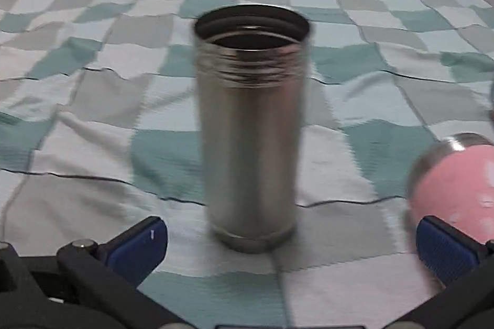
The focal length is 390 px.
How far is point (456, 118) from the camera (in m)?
0.422
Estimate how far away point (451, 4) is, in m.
0.814
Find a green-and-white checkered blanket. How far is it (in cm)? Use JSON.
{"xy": [32, 99], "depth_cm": 36.9}
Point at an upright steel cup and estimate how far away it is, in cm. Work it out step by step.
Location: (250, 130)
Endpoints: (199, 129), (302, 129)
Size in the image = 302 − 199 = 103 px
True size ≈ 5.6 cm
Distance from the camera = focal length × true size / size in the image = 390 × 5.6 / 103 = 21.2 cm
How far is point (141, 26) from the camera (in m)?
0.563
